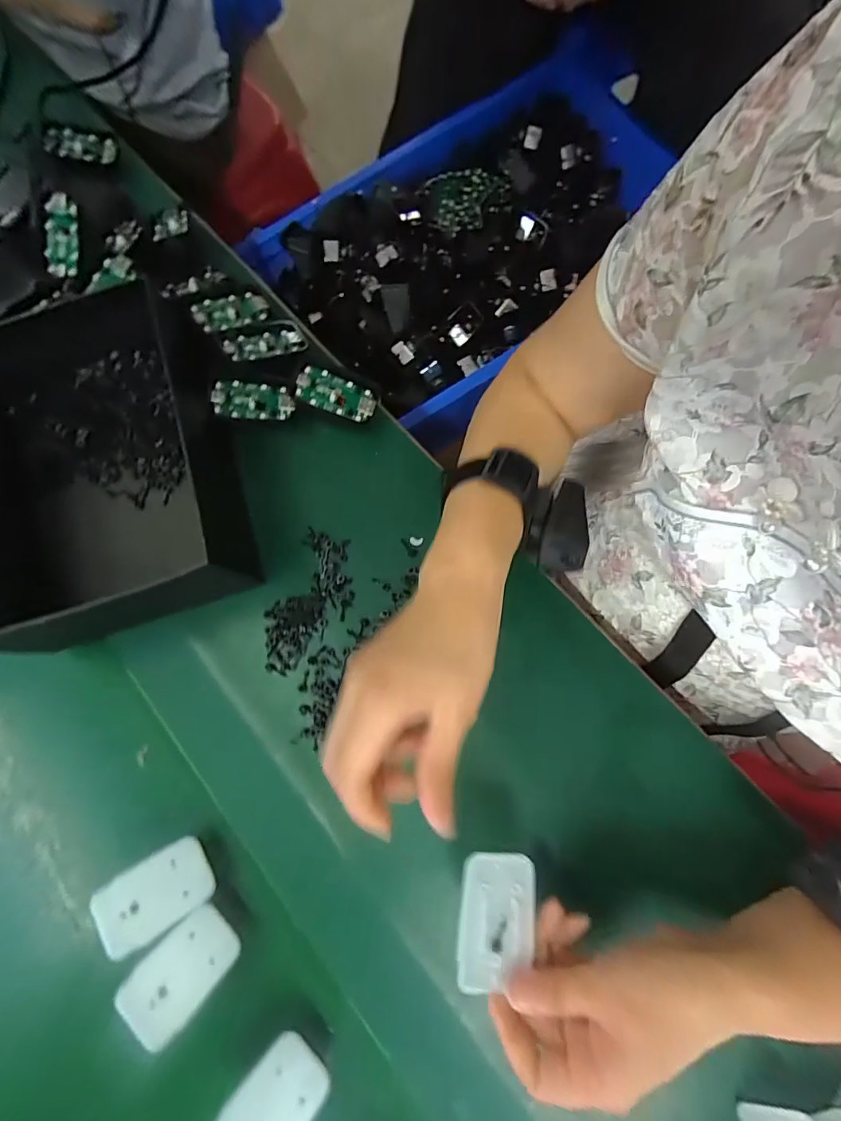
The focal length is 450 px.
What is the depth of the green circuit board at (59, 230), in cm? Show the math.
Edges: (60, 191), (62, 279)
True size ≈ 8.0 cm
Apparent size = √((62 - 60)² + (279 - 191)²) = 88 px
Distance = focal length · true size / apparent size = 450 · 8.0 / 88 = 40.9 cm
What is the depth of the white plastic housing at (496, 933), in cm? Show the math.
Edges: (499, 852), (493, 993)
True size ≈ 8.2 cm
Apparent size = √((499 - 493)² + (993 - 852)²) = 141 px
Distance = focal length · true size / apparent size = 450 · 8.2 / 141 = 26.2 cm
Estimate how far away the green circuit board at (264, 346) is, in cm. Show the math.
Edges: (223, 352), (303, 336)
True size ≈ 7.1 cm
Apparent size = √((303 - 223)² + (352 - 336)²) = 82 px
Distance = focal length · true size / apparent size = 450 · 7.1 / 82 = 39.0 cm
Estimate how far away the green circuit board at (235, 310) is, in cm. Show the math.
Edges: (193, 319), (269, 306)
True size ≈ 6.9 cm
Apparent size = √((269 - 193)² + (319 - 306)²) = 77 px
Distance = focal length · true size / apparent size = 450 · 6.9 / 77 = 40.3 cm
